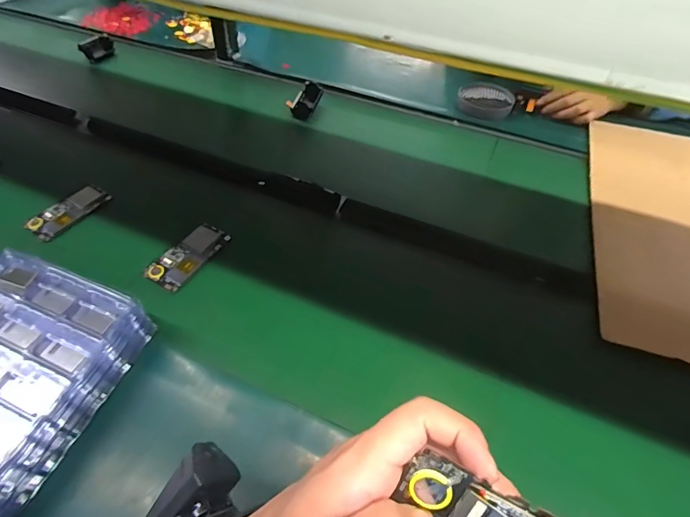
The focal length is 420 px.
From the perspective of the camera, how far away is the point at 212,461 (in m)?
0.261

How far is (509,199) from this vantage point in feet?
2.320

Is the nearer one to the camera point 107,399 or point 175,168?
point 107,399

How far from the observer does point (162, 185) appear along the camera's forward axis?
92.7cm

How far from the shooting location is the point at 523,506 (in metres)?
0.198

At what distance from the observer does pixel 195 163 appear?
0.968 meters

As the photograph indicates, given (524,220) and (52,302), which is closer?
(52,302)

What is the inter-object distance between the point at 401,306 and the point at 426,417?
0.463m

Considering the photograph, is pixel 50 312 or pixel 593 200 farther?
pixel 593 200

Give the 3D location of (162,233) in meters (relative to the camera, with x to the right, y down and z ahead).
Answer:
(-0.435, -0.060, 0.977)

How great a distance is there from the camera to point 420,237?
0.669 metres

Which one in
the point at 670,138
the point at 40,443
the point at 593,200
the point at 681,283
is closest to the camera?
the point at 40,443

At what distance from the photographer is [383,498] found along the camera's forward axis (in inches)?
7.69

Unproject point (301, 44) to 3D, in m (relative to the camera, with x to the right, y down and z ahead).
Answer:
(-0.103, -0.508, 0.982)

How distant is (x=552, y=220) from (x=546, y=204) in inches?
1.31

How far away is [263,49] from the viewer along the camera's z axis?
981 millimetres

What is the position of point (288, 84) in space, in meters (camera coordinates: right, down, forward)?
(-0.141, -0.431, 1.023)

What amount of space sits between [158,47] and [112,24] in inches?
6.94

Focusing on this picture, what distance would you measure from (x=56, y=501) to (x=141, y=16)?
3.848 feet

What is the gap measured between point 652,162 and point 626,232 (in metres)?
0.210

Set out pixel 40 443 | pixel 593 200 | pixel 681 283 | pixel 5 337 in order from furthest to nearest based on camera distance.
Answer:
1. pixel 593 200
2. pixel 681 283
3. pixel 5 337
4. pixel 40 443

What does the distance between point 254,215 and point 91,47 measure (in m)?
0.691

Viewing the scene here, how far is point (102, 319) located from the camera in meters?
0.471
